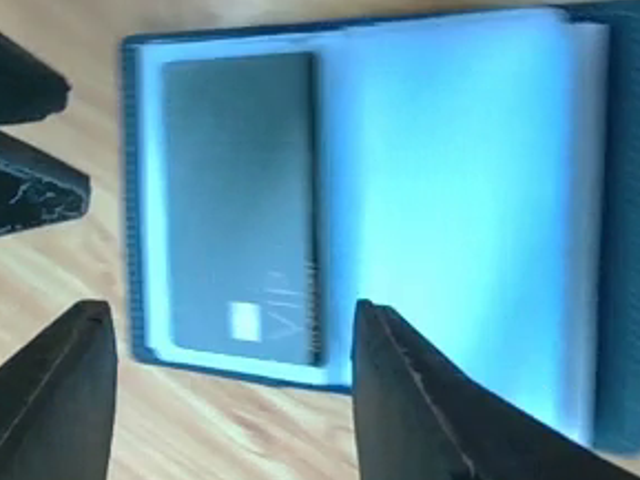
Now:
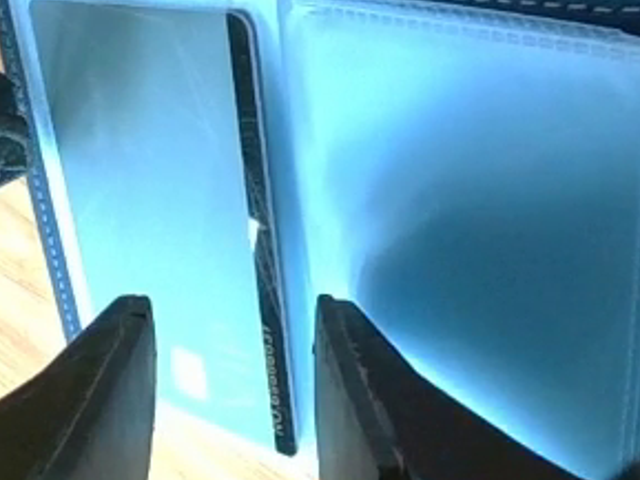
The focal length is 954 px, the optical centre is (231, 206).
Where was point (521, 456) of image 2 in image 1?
on the gripper
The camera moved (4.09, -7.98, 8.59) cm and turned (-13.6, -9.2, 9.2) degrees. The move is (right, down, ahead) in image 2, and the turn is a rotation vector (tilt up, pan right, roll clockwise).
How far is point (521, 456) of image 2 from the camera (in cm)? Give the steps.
In image 1: it moves with the camera, so can't triangulate
Depth ~ 8.3 cm
